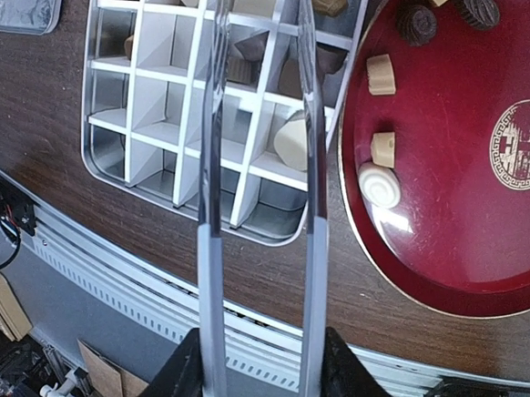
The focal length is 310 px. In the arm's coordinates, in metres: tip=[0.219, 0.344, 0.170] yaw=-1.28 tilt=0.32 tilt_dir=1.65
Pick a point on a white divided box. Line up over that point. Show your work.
White divided box: at (142, 101)
Spot straight below the gripper: (324, 180)
Error right in the image ≈ -0.124 m
Error up in the image ≈ 0.064 m
Image right, in the arm's axes = (cos(yaw), sin(yaw)) = (cos(-1.28), sin(-1.28)) = (0.287, -0.958)
Image up, in the arm's axes = (-sin(yaw), cos(yaw)) = (0.958, 0.287)
Move = error right × image right + error up × image up = -0.124 × (0.287, -0.958) + 0.064 × (0.958, 0.287) = (0.026, 0.137) m
Target = tip + move = (0.219, 0.344) + (0.026, 0.137) = (0.245, 0.481) m
Distance to move = √(0.026² + 0.137²) = 0.139 m
Lined up already (within 0.02 m)? 0.139 ≥ 0.02, so no
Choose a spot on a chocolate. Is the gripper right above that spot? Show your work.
Chocolate: at (476, 5)
Spot straight below the gripper: (324, 180)
Error right in the image ≈ 0.101 m
Error up in the image ≈ 0.134 m
Image right, in the arm's axes = (cos(yaw), sin(yaw)) = (cos(-1.28), sin(-1.28)) = (0.287, -0.958)
Image up, in the arm's axes = (-sin(yaw), cos(yaw)) = (0.958, 0.287)
Move = error right × image right + error up × image up = 0.101 × (0.287, -0.958) + 0.134 × (0.958, 0.287) = (0.157, -0.058) m
Target = tip + move = (0.219, 0.344) + (0.157, -0.058) = (0.376, 0.286) m
Distance to move = √(0.157² + (-0.058)²) = 0.167 m
Lined up (within 0.02 m)? 0.167 ≥ 0.02, so no
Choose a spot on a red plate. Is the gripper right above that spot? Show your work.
Red plate: at (460, 249)
Spot straight below the gripper: (324, 180)
Error right in the image ≈ 0.123 m
Error up in the image ≈ -0.050 m
Image right, in the arm's axes = (cos(yaw), sin(yaw)) = (cos(-1.28), sin(-1.28)) = (0.287, -0.958)
Image up, in the arm's axes = (-sin(yaw), cos(yaw)) = (0.958, 0.287)
Move = error right × image right + error up × image up = 0.123 × (0.287, -0.958) + (-0.050) × (0.958, 0.287) = (-0.013, -0.132) m
Target = tip + move = (0.219, 0.344) + (-0.013, -0.132) = (0.206, 0.212) m
Distance to move = √((-0.013)² + (-0.132)²) = 0.133 m
Lined up (within 0.02 m)? 0.133 ≥ 0.02, so no
